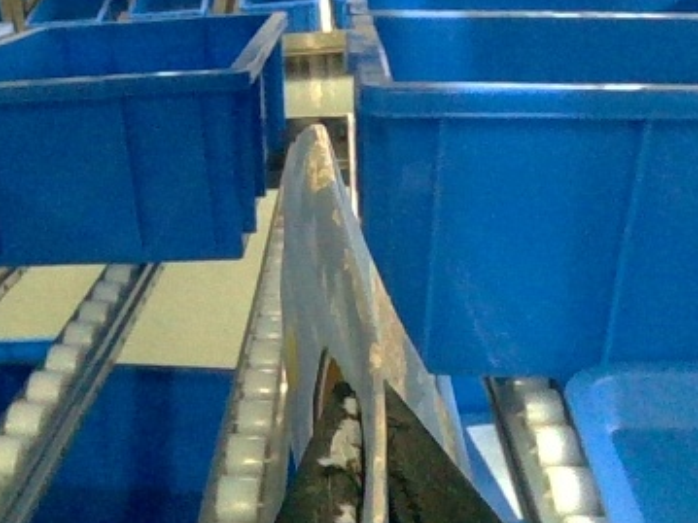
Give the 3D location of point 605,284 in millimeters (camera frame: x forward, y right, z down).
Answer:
(433, 137, 12)

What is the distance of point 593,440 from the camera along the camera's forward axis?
39.4cm

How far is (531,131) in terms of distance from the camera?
0.39 meters

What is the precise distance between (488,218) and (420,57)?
33.4cm

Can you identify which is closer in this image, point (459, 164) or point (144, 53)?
point (459, 164)

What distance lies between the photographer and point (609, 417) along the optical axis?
44.0cm

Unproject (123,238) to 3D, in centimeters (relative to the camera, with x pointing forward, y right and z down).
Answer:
(67.6, -19.8, -2.1)

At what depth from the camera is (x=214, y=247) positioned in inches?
26.99

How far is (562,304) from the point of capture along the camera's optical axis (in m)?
0.44

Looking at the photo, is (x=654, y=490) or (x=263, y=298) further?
(x=263, y=298)

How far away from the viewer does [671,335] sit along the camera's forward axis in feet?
1.47

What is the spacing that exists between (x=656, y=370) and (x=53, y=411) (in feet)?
1.21

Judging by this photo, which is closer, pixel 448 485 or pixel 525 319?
pixel 448 485

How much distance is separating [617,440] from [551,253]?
0.11m

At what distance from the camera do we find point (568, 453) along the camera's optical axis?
1.417ft

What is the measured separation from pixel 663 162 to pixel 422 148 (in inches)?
4.76

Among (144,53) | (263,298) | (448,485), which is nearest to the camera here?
(448,485)

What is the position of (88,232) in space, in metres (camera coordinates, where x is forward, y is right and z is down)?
(0.672, -0.228, -0.026)

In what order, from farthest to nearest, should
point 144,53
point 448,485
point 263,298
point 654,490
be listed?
point 144,53 > point 263,298 > point 654,490 > point 448,485

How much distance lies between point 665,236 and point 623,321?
5.4 cm

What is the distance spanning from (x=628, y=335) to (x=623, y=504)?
12.2 cm

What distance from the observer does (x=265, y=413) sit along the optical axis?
478 millimetres

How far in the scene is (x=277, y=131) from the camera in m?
0.87
